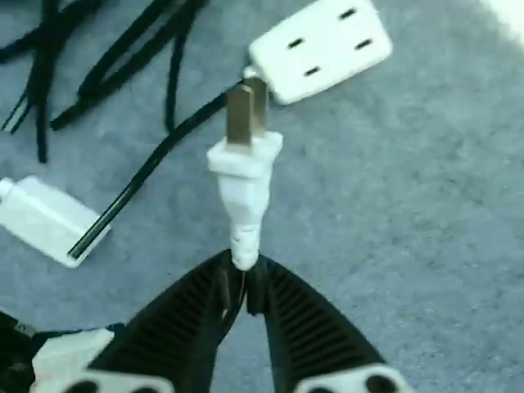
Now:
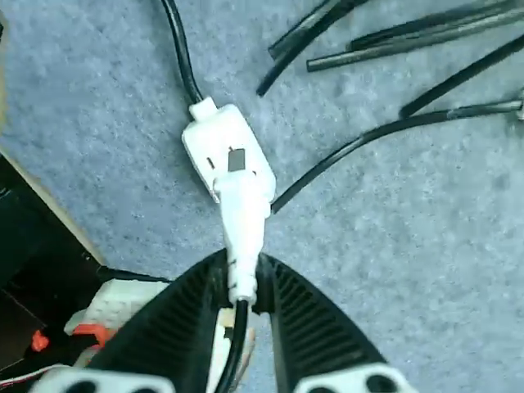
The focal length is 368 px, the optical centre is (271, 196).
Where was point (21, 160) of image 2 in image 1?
out of view
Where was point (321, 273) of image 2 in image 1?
hidden
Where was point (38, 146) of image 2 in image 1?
out of view
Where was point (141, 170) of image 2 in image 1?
[7, 255]
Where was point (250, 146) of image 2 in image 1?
[49, 209]
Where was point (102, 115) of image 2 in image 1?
out of view
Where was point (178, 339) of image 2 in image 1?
on the gripper
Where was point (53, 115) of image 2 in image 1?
out of view
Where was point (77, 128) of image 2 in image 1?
out of view
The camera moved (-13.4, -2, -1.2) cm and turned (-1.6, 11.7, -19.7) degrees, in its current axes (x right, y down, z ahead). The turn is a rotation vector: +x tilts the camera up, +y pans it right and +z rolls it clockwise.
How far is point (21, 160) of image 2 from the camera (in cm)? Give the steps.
Same point in image 1: out of view, so can't triangulate
Depth by eye ≈ 20.0 cm
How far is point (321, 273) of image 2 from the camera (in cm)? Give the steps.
Same point in image 1: hidden, so can't triangulate
Depth by eye ≈ 22.8 cm
